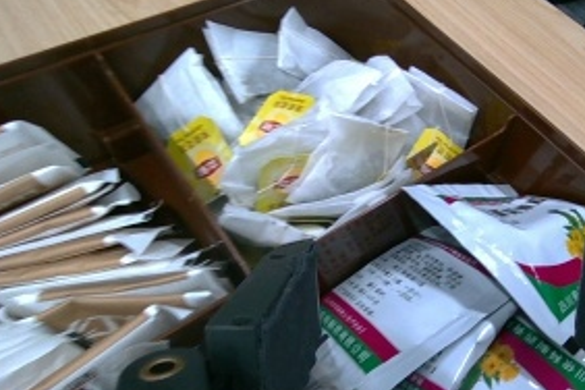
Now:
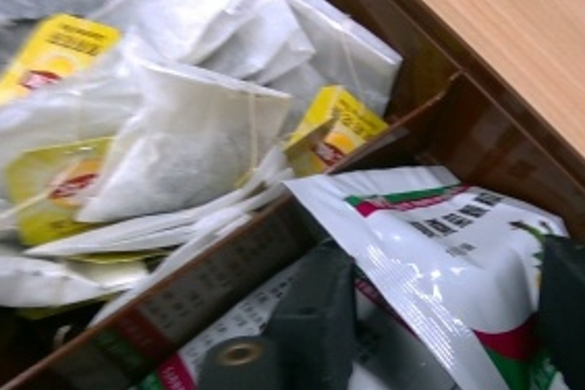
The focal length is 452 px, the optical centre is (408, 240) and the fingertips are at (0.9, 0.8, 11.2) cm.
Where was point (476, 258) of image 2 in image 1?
[522, 227]
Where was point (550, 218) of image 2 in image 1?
[580, 207]
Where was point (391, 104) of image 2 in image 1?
[469, 140]
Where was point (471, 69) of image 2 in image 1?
[526, 115]
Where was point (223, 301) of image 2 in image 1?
[360, 260]
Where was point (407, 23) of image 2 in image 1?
[482, 87]
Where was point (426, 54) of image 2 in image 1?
[494, 106]
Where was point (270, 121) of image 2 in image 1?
[394, 148]
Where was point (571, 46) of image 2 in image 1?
out of view
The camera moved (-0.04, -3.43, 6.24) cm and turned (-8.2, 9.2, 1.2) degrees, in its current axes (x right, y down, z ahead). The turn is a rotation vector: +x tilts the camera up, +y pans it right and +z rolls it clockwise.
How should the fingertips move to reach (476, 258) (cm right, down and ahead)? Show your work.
Same point in image 1: (522, 227)
Lens distortion: small
With the camera's turn undone = (522, 227) rotated by (8.2, -9.2, -1.2) degrees = (447, 161)
Shift in y = 161 - 258 = -97 px
Pixels from centre = 161 - 240 = -79 px
Depth = (focal length · move down - pixels from centre · move ahead) / shift = (452 · (-3.43) - (-79) · 6.24) / (-97) = (-1550.36 - (-492.96)) / (-97) = -1057.4 / (-97) = 10.9 cm
Right of the camera = (x - centre x) · depth / focal length = (476 - 408) · 10.9 / 452 = 1.6 cm
Down from the camera = (y - centre y) · depth / focal length = (258 - 240) · 10.9 / 452 = 0.4 cm
From the fingertips = (right, down, depth) - fingertips = (1.6, 0.4, 10.9) - (0.9, 0.8, 11.2) = (0.7, -0.4, -0.3) cm
Between the fingers? yes
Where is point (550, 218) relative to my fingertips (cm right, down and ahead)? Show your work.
Same point in image 1: (580, 207)
Lens distortion: small
With the camera's turn undone = (580, 207) rotated by (8.2, -9.2, -1.2) degrees = (502, 141)
Shift in y = 141 - 218 = -77 px
Pixels from centre = 141 - 240 = -99 px
Depth = (focal length · move down - pixels from centre · move ahead) / shift = (452 · (-3.43) - (-99) · 6.24) / (-77) = (-1550.36 - (-617.76)) / (-77) = -932.6 / (-77) = 12.1 cm
Right of the camera = (x - centre x) · depth / focal length = (550 - 408) · 12.1 / 452 = 3.8 cm
Down from the camera = (y - centre y) · depth / focal length = (218 - 240) · 12.1 / 452 = -0.6 cm
From the fingertips = (right, down, depth) - fingertips = (3.8, -0.6, 12.1) - (0.9, 0.8, 11.2) = (2.9, -1.4, 0.9) cm
Between the fingers? maybe
